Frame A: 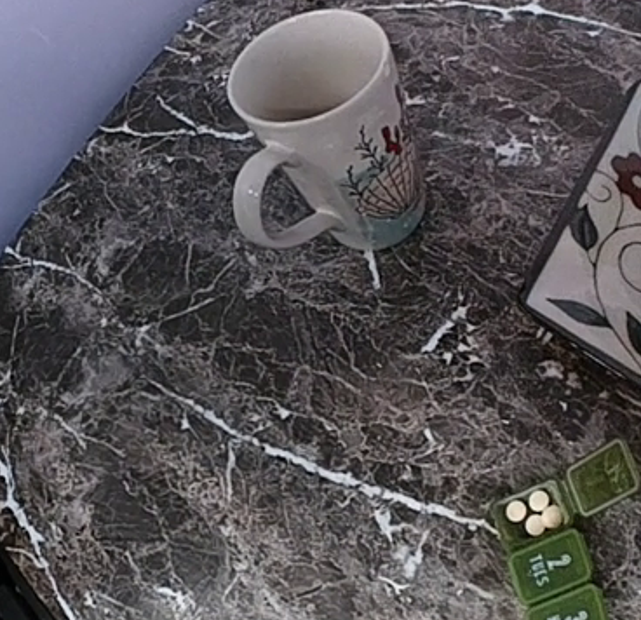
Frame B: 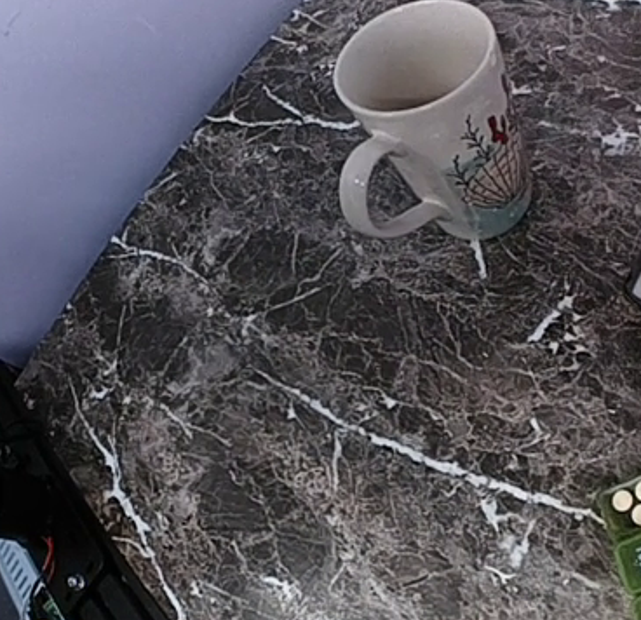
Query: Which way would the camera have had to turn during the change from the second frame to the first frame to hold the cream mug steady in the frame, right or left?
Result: Left.
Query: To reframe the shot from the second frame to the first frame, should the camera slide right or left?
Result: Right.
